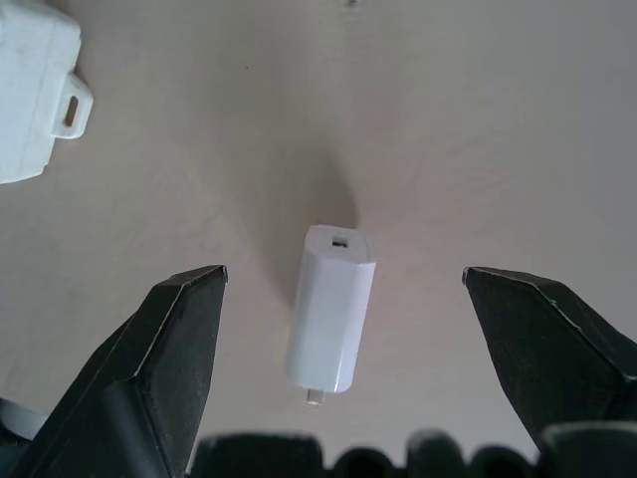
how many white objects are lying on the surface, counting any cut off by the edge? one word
two
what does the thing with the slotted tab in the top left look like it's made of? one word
plastic
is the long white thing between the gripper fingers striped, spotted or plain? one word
plain
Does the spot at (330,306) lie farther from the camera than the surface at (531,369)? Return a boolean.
True
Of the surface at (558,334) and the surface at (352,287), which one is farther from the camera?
The surface at (352,287)
